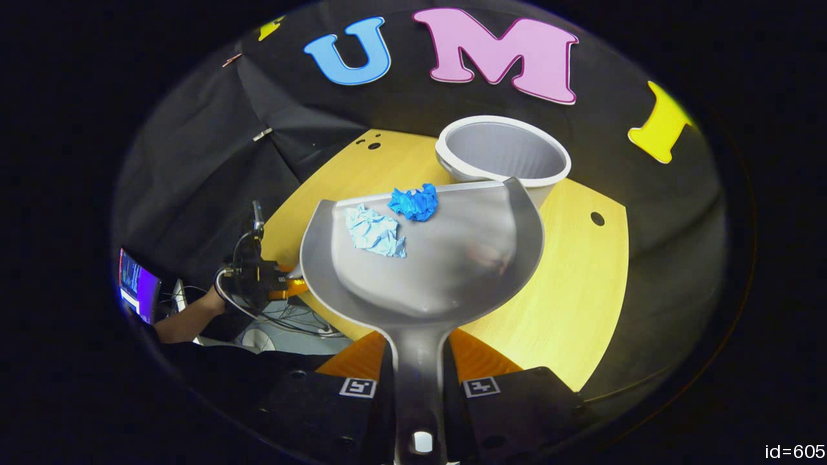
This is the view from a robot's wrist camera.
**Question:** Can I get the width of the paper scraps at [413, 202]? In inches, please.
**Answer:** 1.8 in.

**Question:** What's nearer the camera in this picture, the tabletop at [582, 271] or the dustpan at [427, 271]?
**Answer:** The dustpan.

